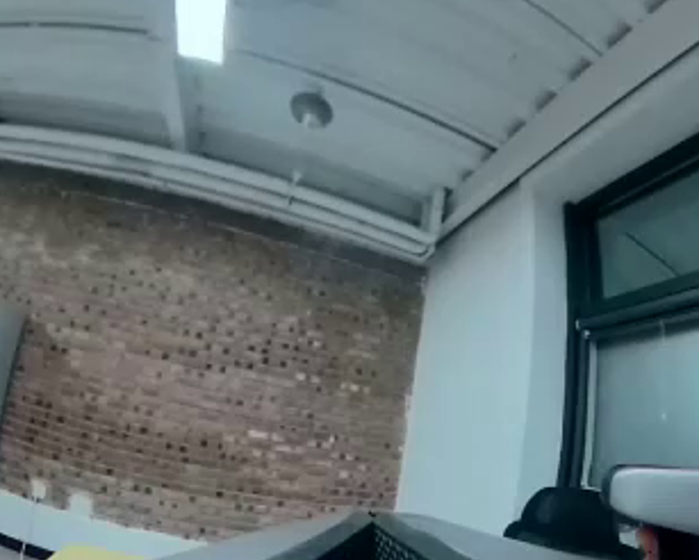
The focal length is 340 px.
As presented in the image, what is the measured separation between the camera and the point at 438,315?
226.1 centimetres

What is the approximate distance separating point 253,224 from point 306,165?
53.6cm

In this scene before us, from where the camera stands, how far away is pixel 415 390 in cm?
222.4

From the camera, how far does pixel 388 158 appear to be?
216.1 cm

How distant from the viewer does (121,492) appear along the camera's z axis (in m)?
1.53

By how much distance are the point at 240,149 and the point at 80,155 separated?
1.02 metres

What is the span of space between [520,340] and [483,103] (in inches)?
47.07

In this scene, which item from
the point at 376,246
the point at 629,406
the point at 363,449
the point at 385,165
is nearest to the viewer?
the point at 629,406

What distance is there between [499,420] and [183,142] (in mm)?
2317

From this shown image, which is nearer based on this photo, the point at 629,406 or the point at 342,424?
the point at 629,406

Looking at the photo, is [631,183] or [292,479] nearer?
[631,183]

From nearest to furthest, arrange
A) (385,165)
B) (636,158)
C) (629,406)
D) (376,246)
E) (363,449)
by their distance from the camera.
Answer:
1. (629,406)
2. (636,158)
3. (363,449)
4. (385,165)
5. (376,246)

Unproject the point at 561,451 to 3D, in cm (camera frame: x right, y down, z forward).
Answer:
(92.6, 71.8, 121.0)

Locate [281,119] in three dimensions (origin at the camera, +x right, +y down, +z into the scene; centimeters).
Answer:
(-40.4, -96.3, 200.2)

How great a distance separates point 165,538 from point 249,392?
1024 mm

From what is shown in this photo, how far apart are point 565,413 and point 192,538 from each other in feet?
6.97

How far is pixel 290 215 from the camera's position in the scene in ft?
7.40

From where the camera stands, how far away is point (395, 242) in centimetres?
228.3

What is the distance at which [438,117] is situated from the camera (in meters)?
1.79

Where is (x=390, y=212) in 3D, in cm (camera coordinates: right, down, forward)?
(29.3, -49.1, 250.0)

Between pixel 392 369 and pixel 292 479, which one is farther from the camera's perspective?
pixel 392 369

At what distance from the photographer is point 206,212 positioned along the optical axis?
2251mm

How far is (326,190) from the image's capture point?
2511mm
